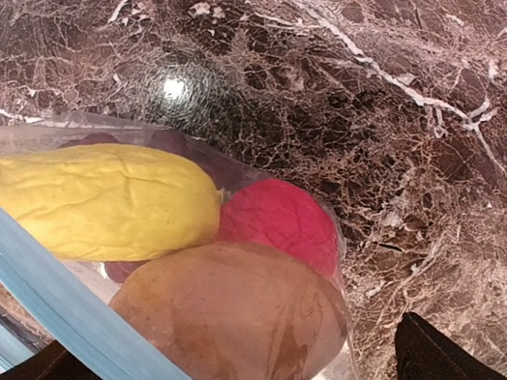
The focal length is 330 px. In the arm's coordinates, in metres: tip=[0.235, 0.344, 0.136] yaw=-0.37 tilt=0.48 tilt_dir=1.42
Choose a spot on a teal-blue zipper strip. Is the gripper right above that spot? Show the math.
Teal-blue zipper strip: at (38, 276)
Where the gripper would land: (277, 250)
Offset right in the image ≈ -0.038 m
Offset up in the image ≈ 0.030 m, after correcting for the viewing angle (in raw pixels, the point is below the landing spot)
Image right, in the arm's axes = (cos(yaw), sin(yaw)) = (cos(-0.37), sin(-0.37)) = (0.932, -0.362)
Image up, in the arm's axes = (-sin(yaw), cos(yaw)) = (0.362, 0.932)
Move = offset right * image right + offset up * image up = -0.038 * (0.932, -0.362) + 0.030 * (0.362, 0.932) = (-0.025, 0.042) m
Goal = tip + move = (0.235, 0.344) + (-0.025, 0.042) = (0.210, 0.386) m
Distance to move = sqrt((-0.025)^2 + 0.042^2) = 0.049 m
Lined up (within 0.02 m)? 0.049 >= 0.02, so no
